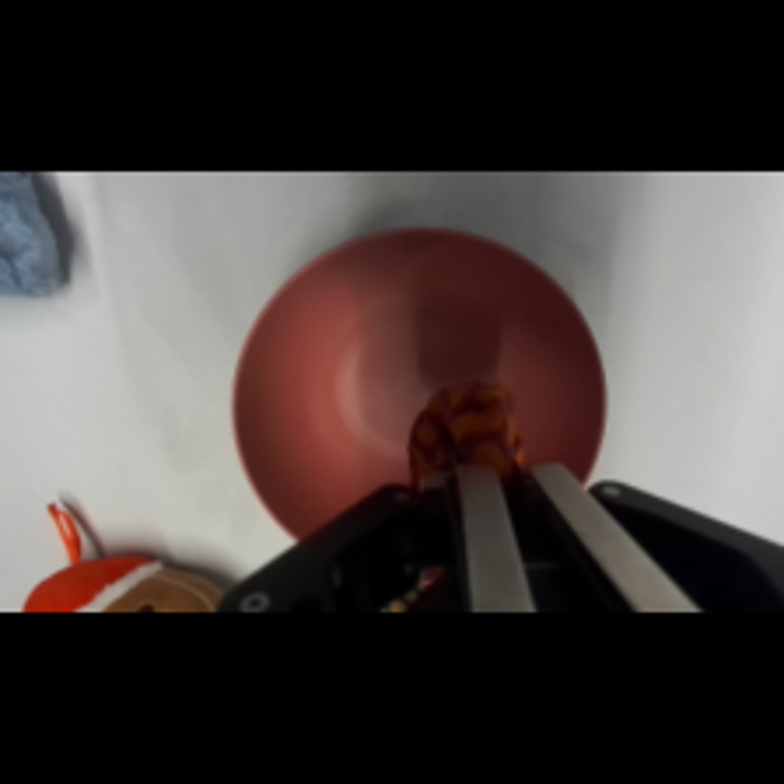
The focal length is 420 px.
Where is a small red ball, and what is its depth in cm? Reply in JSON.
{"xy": [460, 421], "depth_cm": 13.9}
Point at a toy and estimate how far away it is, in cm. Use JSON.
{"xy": [124, 582], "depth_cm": 24.8}
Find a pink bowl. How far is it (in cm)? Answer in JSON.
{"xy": [376, 358], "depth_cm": 23.7}
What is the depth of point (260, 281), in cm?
23.7
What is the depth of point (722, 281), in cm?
23.2
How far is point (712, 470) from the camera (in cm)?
26.1
